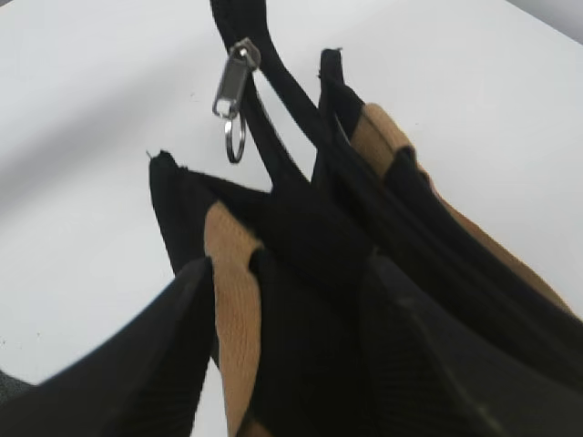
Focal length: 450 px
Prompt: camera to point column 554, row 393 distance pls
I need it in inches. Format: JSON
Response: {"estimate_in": 2.5}

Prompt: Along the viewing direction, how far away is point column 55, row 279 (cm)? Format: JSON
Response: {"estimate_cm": 37.1}

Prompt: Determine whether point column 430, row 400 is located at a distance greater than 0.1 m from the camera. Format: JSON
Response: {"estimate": false}

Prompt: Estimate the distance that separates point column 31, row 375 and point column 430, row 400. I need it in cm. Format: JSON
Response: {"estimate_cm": 35.9}

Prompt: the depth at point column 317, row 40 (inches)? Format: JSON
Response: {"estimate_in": 18.2}

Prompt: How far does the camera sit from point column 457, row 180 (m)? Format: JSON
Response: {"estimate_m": 0.375}

